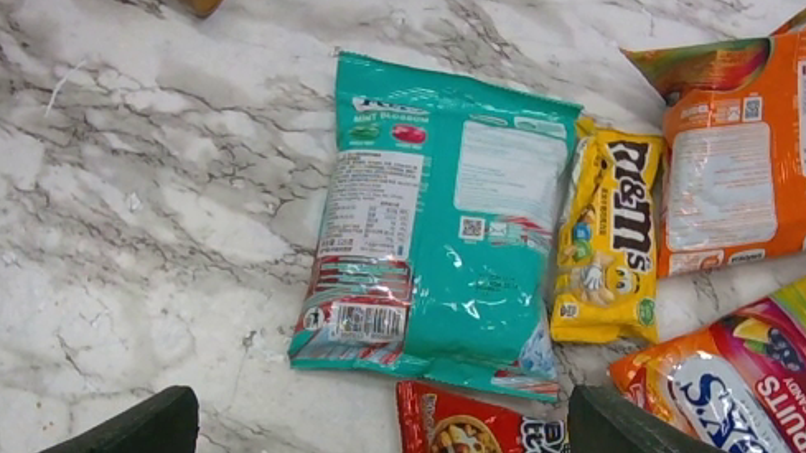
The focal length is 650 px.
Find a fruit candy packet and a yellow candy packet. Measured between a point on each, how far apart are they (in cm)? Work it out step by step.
Fruit candy packet: at (805, 397), depth ≈ 31.8 cm
Yellow candy packet: at (610, 234), depth ≈ 33.9 cm
Offset in the image plane ≈ 12.3 cm
Depth offset = 33.9 − 31.8 = 2.1 cm
Straight-line distance = √(offset in the image plane² + depth offset²) = √(12.3² + 2.1²) = 12.5 cm
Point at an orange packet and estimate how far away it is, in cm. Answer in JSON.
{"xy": [747, 142], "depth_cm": 33.5}
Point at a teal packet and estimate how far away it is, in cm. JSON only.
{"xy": [434, 234], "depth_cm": 31.9}
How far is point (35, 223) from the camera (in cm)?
33.9
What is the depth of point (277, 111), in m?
0.367
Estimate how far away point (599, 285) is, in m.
0.332
